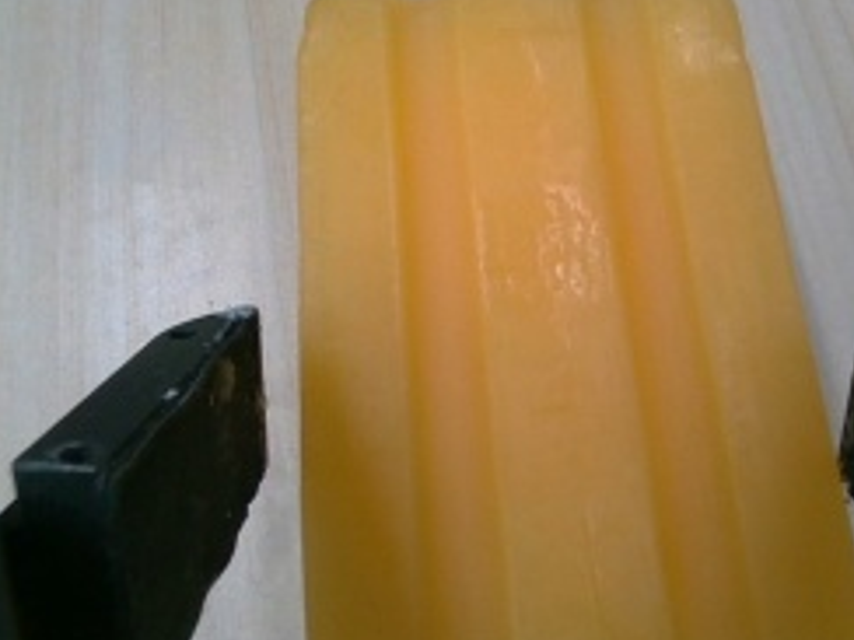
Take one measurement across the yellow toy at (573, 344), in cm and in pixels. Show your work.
Actual span ≈ 7.2 cm
Opposite edges: (303, 358), (810, 333)
Span in the image = √((810 - 303)² + (358 - 333)²) = 508 px
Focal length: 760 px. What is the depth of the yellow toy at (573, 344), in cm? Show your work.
Distance = focal length · actual span / span in the image = 760 · 7.2 / 508 = 10.8 cm
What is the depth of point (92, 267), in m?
0.203
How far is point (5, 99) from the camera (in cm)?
21.9
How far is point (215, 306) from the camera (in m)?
0.199
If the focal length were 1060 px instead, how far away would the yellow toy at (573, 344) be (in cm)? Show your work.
Distance = focal length · actual span / span in the image = 1060 · 7.2 / 508 = 15.0 cm
